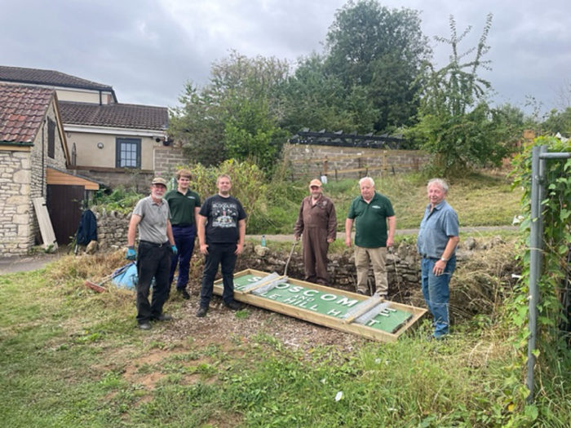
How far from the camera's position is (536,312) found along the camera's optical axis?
2447 mm

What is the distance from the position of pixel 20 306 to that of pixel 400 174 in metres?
13.3

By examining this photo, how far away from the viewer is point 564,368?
251 cm

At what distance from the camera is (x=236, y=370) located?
12.0 ft

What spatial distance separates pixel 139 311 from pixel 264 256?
310 centimetres

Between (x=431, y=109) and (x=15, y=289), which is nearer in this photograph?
(x=15, y=289)

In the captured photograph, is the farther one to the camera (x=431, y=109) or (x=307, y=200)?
(x=431, y=109)

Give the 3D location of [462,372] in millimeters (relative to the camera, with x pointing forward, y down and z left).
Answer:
(2934, 1239, -1382)

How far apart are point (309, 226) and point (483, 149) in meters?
10.1

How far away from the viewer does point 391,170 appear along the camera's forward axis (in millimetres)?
16062

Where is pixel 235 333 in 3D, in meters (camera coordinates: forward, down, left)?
(4.61, 1.46, 0.61)

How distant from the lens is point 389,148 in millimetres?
17406

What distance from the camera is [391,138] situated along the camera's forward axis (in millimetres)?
17516

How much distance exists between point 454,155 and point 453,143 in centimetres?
57

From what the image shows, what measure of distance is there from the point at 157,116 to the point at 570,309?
895 inches

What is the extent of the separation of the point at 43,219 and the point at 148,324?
28.6ft

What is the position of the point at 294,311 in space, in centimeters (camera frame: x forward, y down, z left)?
(495, 127, -12)

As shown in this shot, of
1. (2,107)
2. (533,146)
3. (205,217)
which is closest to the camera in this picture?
(533,146)

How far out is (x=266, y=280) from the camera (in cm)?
603

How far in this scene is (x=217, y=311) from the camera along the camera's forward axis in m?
5.40

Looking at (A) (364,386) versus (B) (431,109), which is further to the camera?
(B) (431,109)

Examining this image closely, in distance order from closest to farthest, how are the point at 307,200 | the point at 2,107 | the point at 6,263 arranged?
the point at 307,200, the point at 6,263, the point at 2,107

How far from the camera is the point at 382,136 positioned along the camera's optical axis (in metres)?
17.4
